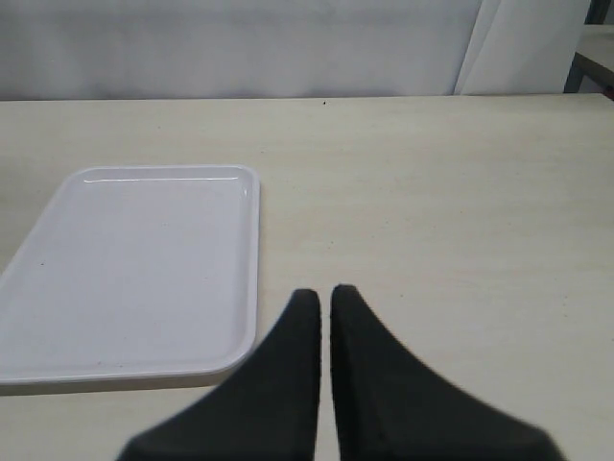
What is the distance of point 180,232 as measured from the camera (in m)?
0.433

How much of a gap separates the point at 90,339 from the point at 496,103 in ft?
2.044

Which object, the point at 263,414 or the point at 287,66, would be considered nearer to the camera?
the point at 263,414

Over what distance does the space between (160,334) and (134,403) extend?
0.172 ft

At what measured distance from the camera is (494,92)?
0.722m

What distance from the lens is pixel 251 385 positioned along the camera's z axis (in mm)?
72

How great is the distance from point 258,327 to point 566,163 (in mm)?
424

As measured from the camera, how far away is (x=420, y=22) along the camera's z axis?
2.151 feet

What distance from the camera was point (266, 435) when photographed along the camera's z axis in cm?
5.5

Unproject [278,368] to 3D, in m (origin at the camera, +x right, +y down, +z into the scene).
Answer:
(-0.004, 0.026, 0.077)

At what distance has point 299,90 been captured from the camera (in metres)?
0.706

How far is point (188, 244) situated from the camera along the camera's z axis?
0.421 m

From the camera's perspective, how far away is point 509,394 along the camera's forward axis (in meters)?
0.307

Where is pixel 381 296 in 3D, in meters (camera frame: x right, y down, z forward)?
(0.059, 0.067, 0.374)

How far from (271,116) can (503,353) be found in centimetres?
43.1

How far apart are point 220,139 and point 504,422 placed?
55.6 cm

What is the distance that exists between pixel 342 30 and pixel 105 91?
13.95 inches

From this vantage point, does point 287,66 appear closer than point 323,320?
No

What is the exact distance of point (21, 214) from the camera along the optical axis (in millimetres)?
450

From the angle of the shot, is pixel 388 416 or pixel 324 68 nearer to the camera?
pixel 388 416

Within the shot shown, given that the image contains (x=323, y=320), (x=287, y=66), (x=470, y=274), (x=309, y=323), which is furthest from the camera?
(x=287, y=66)

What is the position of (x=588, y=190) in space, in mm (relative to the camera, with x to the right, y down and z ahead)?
(302, -22, 511)

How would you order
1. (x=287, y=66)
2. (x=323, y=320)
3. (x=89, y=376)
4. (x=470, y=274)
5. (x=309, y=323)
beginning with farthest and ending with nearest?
1. (x=287, y=66)
2. (x=470, y=274)
3. (x=89, y=376)
4. (x=323, y=320)
5. (x=309, y=323)
